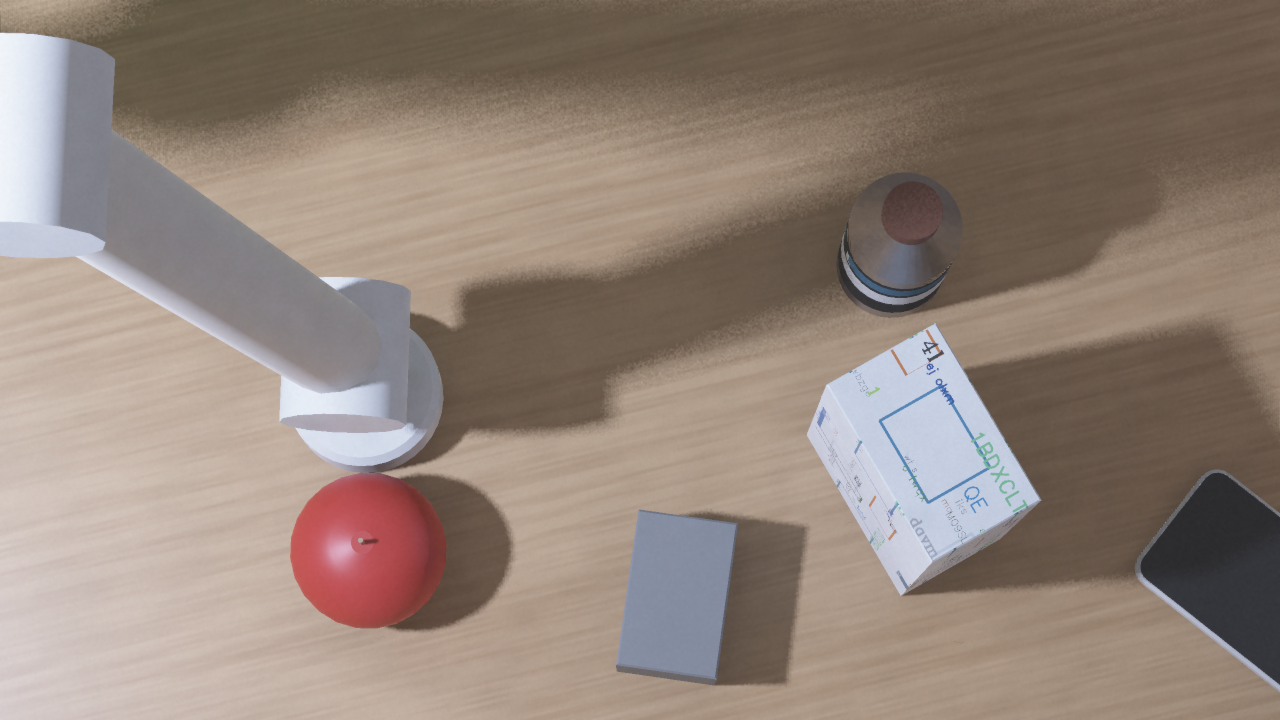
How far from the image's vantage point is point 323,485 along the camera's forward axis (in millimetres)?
1626

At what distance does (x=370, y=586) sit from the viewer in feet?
5.075

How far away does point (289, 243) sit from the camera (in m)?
1.649

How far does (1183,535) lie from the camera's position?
1615 mm

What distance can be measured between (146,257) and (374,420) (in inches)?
12.66

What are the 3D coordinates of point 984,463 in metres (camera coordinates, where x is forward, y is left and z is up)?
(1.462, -0.167, -0.050)

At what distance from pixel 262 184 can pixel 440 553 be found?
0.779 feet

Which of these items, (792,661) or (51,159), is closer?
(51,159)

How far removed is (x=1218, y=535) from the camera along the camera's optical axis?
1615 millimetres

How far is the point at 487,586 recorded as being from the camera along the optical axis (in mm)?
1617

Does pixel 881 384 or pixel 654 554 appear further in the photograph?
pixel 654 554

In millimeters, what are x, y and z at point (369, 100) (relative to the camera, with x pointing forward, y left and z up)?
(1663, 149, 143)

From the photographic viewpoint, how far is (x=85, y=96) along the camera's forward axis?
107.4cm

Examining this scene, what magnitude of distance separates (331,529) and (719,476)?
0.712 feet

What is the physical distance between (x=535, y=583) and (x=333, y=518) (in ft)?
0.416

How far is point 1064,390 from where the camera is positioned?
5.369 feet

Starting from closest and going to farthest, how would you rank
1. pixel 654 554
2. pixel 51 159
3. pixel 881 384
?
pixel 51 159 → pixel 881 384 → pixel 654 554
